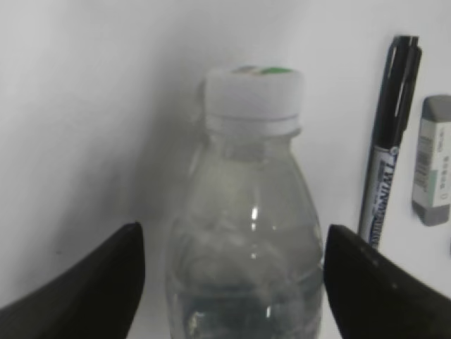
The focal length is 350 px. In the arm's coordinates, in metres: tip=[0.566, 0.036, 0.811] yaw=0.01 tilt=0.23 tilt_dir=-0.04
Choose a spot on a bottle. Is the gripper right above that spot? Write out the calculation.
Bottle: at (244, 252)
Spot straight below the gripper: (214, 202)
Error right in the picture ~ 0.012 m
Error up in the picture ~ -0.021 m
Picture right, in the arm's axes = (cos(yaw), sin(yaw)) = (cos(0.01), sin(0.01)) = (1.000, 0.010)
Picture up, in the arm's axes = (-sin(yaw), cos(yaw)) = (-0.010, 1.000)
Move = error right * picture right + error up * picture up = 0.012 * (1.000, 0.010) + (-0.021) * (-0.010, 1.000) = (0.012, -0.021) m
Target = tip + move = (0.566, 0.036) + (0.012, -0.021) = (0.578, 0.015) m
Length of the move = sqrt(0.012**2 + (-0.021)**2) = 0.024 m
Lined up (within 0.02 m)? 0.024 >= 0.02, so no
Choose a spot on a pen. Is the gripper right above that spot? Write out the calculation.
Pen: at (404, 52)
Spot straight below the gripper: (214, 202)
Error right in the picture ~ 0.082 m
Error up in the picture ~ 0.060 m
Picture right, in the arm's axes = (cos(yaw), sin(yaw)) = (cos(0.01), sin(0.01)) = (1.000, 0.010)
Picture up, in the arm's axes = (-sin(yaw), cos(yaw)) = (-0.010, 1.000)
Move = error right * picture right + error up * picture up = 0.082 * (1.000, 0.010) + 0.060 * (-0.010, 1.000) = (0.081, 0.061) m
Target = tip + move = (0.566, 0.036) + (0.081, 0.061) = (0.647, 0.097) m
Length of the move = sqrt(0.081**2 + 0.061**2) = 0.101 m
Lined up (within 0.02 m)? 0.101 >= 0.02, so no
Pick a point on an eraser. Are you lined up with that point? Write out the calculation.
Eraser: at (431, 199)
Spot straight below the gripper: (214, 202)
Error right in the picture ~ 0.109 m
Error up in the picture ~ -0.009 m
Picture right, in the arm's axes = (cos(yaw), sin(yaw)) = (cos(0.01), sin(0.01)) = (1.000, 0.010)
Picture up, in the arm's axes = (-sin(yaw), cos(yaw)) = (-0.010, 1.000)
Move = error right * picture right + error up * picture up = 0.109 * (1.000, 0.010) + (-0.009) * (-0.010, 1.000) = (0.109, -0.008) m
Target = tip + move = (0.566, 0.036) + (0.109, -0.008) = (0.675, 0.028) m
Length of the move = sqrt(0.109**2 + (-0.008)**2) = 0.109 m
Lined up (within 0.02 m)? 0.109 >= 0.02, so no
